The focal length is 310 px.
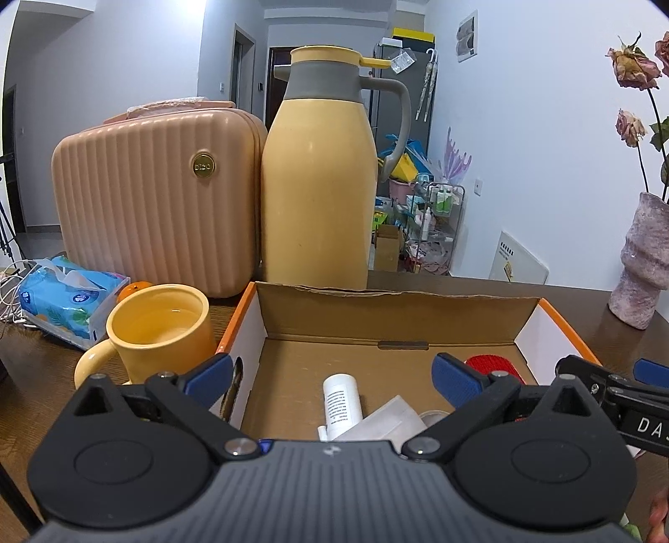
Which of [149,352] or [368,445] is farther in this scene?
[149,352]

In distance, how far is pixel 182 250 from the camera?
13.35 inches

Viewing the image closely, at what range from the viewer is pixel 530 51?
0.896 meters

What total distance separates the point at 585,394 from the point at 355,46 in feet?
15.467

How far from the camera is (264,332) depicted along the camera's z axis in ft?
1.055

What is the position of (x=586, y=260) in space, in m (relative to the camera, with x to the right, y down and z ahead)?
(0.812, -0.060, 0.764)

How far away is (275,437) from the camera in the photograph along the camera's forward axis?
8.84 inches

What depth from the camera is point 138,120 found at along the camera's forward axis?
270 mm

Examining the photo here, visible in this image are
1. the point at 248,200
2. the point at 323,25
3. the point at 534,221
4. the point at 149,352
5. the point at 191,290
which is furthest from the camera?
the point at 323,25

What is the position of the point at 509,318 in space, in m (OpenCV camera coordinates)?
(0.205, 0.045, 0.321)

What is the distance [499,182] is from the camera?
53.73 inches

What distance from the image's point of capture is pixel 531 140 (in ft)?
3.446

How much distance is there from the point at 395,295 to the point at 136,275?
0.324 meters

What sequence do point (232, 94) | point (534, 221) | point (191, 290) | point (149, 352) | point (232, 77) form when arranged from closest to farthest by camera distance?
1. point (149, 352)
2. point (191, 290)
3. point (534, 221)
4. point (232, 77)
5. point (232, 94)

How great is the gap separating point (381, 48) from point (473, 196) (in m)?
1.702

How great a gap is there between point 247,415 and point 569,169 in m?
1.194

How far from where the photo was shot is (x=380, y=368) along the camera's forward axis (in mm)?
304

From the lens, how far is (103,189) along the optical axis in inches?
11.64

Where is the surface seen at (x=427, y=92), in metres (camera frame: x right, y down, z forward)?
(0.849, -1.697, 2.375)

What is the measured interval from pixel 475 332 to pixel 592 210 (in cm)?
81.8

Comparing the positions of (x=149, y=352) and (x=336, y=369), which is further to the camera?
(x=336, y=369)

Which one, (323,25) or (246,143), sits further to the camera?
(323,25)

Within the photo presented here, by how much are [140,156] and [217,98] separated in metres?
2.789
